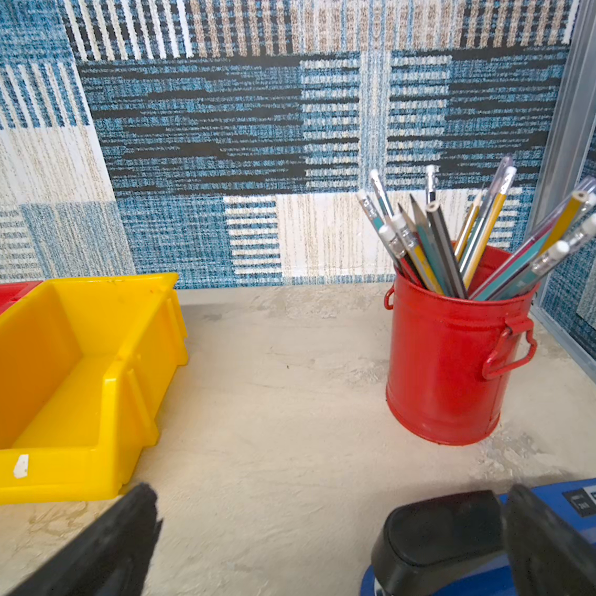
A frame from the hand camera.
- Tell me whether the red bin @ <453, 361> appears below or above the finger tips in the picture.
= above
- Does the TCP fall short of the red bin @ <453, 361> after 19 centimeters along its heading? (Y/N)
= N
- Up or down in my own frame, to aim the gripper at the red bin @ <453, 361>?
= down
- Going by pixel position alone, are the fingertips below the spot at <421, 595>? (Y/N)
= N
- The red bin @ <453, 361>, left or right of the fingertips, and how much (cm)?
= 8.2 right
